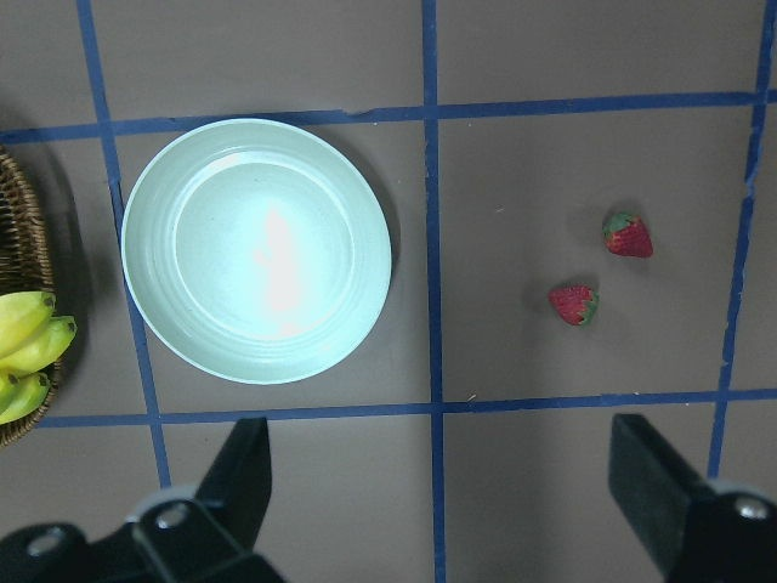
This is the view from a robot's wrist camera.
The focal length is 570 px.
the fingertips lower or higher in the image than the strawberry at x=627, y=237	lower
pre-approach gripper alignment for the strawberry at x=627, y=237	147 mm right, 24 mm up
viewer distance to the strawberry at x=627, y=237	409 mm
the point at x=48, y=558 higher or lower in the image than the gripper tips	lower
